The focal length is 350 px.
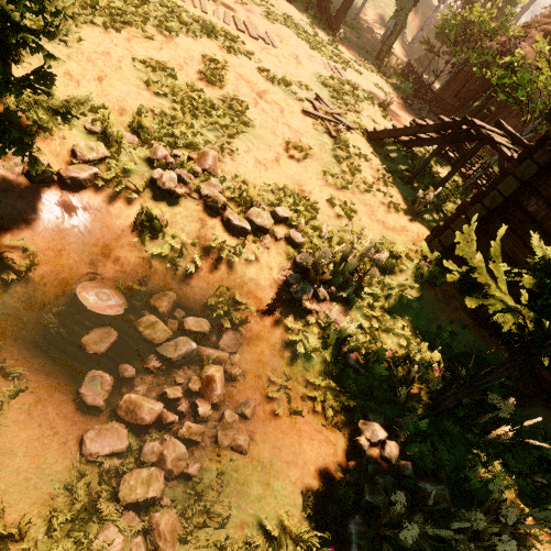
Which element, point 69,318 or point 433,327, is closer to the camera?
point 69,318

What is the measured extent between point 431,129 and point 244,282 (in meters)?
7.23

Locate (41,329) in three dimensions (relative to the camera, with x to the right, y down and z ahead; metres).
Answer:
(-3.38, 0.78, 4.90)

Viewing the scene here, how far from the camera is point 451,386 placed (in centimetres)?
655

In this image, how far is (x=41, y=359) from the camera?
4.67 metres

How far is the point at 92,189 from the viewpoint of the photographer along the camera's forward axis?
612 cm

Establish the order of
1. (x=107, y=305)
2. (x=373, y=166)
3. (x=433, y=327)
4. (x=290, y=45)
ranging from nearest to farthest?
(x=107, y=305) → (x=433, y=327) → (x=373, y=166) → (x=290, y=45)

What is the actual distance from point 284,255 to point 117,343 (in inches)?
145

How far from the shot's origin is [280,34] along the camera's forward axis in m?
14.8

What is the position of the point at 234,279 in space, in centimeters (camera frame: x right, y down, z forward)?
(-79, 9, 670)

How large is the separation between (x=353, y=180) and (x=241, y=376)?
6.29 metres

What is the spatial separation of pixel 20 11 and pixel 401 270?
7.39 metres

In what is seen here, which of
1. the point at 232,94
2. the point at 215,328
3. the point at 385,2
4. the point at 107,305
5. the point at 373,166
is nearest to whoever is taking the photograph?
the point at 107,305

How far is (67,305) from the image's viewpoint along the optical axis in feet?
17.2

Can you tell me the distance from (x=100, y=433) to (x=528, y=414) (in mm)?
7250

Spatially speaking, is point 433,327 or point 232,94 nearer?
point 433,327

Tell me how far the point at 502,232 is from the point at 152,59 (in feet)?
28.4

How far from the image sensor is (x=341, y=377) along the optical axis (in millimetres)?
6351

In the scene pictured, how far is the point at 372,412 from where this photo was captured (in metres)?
6.03

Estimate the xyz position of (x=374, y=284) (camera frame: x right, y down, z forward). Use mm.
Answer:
(2079, 197, 7533)

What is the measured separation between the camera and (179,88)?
8.61m

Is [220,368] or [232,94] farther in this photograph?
[232,94]

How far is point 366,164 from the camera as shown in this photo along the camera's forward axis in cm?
1032
